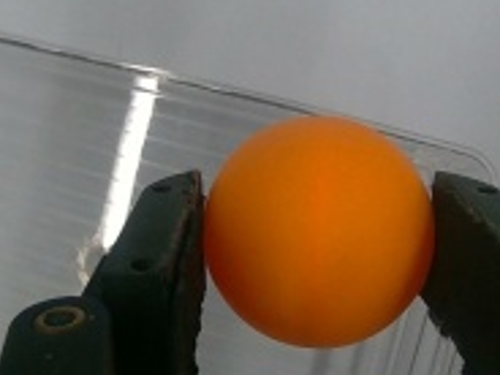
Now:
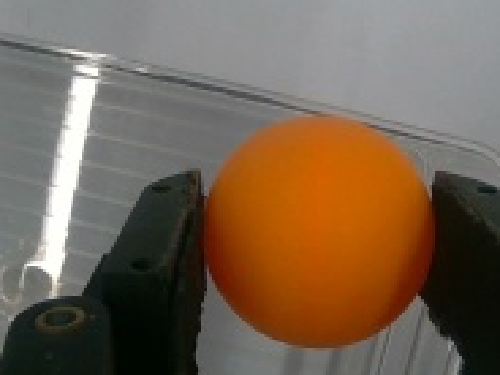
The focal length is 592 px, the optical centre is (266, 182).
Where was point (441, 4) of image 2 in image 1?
[445, 27]
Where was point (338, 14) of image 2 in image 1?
[356, 38]
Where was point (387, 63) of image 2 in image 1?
[398, 79]
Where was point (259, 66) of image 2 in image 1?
[289, 82]
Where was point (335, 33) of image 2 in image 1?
[353, 54]
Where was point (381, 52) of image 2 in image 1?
[393, 69]
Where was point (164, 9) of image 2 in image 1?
[212, 36]
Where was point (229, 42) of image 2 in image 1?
[264, 62]
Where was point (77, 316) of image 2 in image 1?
on the gripper
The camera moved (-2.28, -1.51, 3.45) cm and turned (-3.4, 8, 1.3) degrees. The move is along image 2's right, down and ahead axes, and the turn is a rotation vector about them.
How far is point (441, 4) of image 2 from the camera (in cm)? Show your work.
In image 1: (445, 27)
Lens distortion: small
Corrected for the turn = (445, 27) rotated by (3.4, -8, -1.3) degrees = (356, -9)
Shift in x = 356 - 441 = -85 px
Pixels from centre = 356 - 266 = 90 px
Depth = (focal length * move right - pixels from centre * move ahead) / shift = (592 * (-2.28) - 90 * 3.45) / (-85) = (-1349.76 - 310.5) / (-85) = -1660.26 / (-85) = 19.5 cm
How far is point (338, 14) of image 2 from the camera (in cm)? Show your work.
In image 1: (356, 38)
Lens distortion: small
Corrected for the turn = (356, 38) rotated by (3.4, -8, -1.3) degrees = (270, 1)
Shift in x = 270 - 338 = -68 px
Pixels from centre = 270 - 266 = 4 px
Depth = (focal length * move right - pixels from centre * move ahead) / shift = (592 * (-2.28) - 4 * 3.45) / (-68) = (-1349.76 - 13.8) / (-68) = -1363.56 / (-68) = 20.1 cm
